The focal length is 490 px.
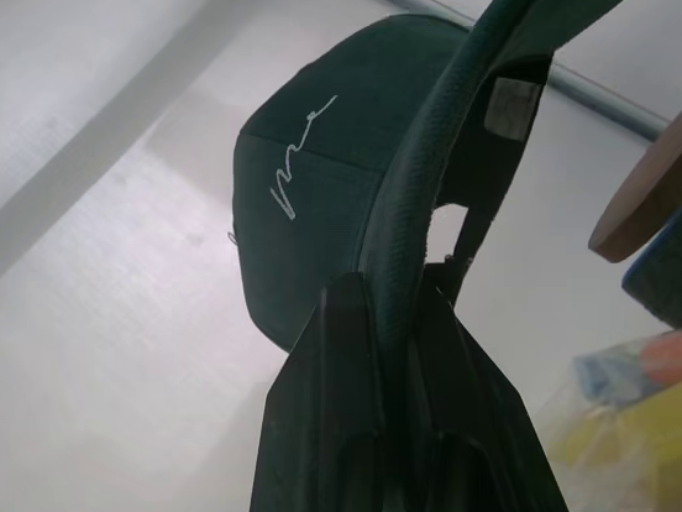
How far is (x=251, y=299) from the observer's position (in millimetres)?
203

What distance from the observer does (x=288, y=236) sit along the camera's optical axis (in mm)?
176

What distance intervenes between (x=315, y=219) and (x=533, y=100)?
3.01 inches

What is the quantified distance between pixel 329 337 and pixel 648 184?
0.732 feet

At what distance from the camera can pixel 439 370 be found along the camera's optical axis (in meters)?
0.067

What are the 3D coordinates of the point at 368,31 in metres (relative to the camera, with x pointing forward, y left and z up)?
(0.199, -0.012, 0.093)

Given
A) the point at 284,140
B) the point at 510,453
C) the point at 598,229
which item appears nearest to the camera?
the point at 510,453

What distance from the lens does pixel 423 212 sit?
0.077 metres

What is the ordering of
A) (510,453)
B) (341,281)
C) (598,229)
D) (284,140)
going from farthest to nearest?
(598,229)
(284,140)
(341,281)
(510,453)

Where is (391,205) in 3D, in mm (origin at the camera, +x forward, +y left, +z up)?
(79, -8, 8)

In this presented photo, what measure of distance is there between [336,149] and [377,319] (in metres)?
0.095

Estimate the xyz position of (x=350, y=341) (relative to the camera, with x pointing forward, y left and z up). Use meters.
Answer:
(0.071, -0.001, -0.012)

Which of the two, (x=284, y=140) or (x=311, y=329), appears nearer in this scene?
(x=311, y=329)

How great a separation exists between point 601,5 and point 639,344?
0.506 meters

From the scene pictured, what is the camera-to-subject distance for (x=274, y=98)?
0.192 m

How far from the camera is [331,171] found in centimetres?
15.8

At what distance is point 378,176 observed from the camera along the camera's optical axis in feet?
0.481

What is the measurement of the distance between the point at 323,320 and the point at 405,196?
0.93 inches

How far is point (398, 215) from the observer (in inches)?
3.04

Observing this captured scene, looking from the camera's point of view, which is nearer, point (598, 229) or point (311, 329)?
point (311, 329)

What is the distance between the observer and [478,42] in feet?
0.258

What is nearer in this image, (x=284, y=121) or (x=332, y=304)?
(x=332, y=304)
